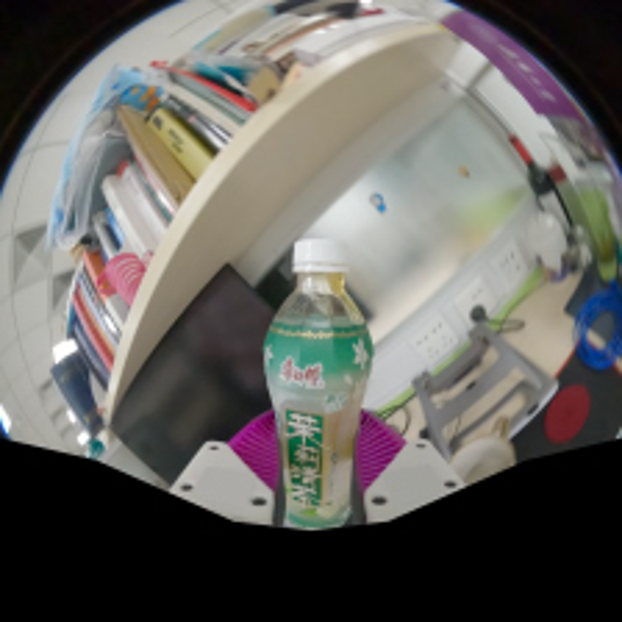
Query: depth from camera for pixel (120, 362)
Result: roughly 11.8 inches
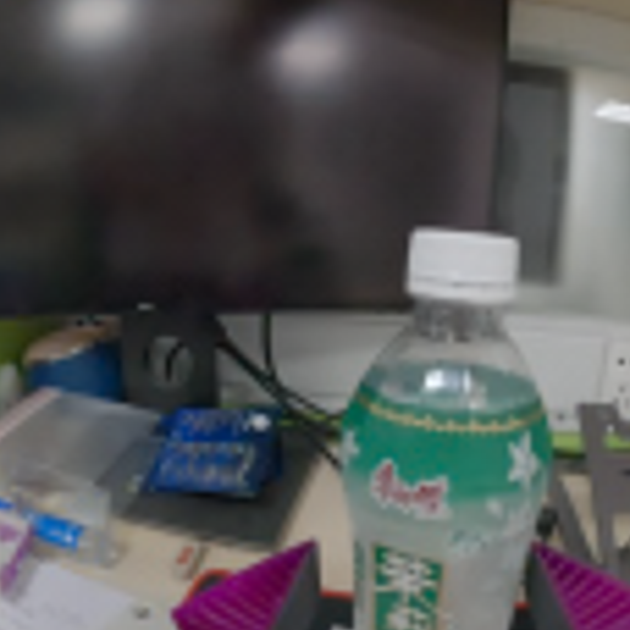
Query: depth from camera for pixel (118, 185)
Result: roughly 13.9 inches
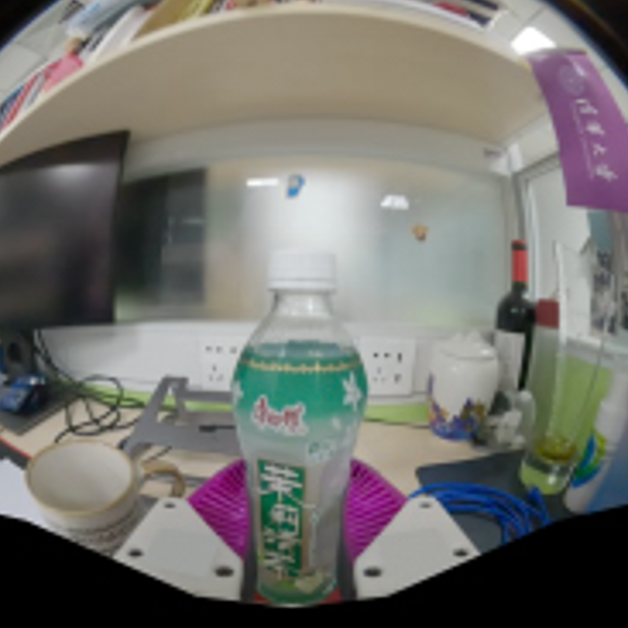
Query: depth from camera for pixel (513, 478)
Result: roughly 9.6 inches
